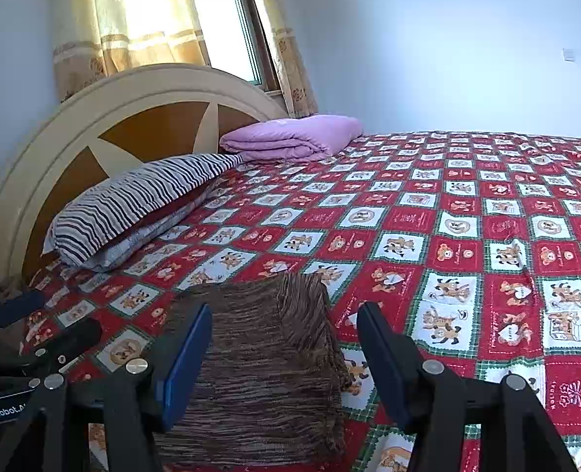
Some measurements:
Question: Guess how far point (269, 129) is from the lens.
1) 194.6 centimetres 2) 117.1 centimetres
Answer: 2

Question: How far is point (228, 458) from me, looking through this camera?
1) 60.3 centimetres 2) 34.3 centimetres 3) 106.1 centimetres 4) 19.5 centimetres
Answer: 4

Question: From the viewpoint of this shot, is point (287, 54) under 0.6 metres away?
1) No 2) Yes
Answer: 1

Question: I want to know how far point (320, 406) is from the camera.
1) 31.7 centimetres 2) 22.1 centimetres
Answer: 2

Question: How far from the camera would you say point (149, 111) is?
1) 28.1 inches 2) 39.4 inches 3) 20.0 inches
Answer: 2

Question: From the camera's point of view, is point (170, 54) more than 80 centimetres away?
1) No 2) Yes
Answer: 2

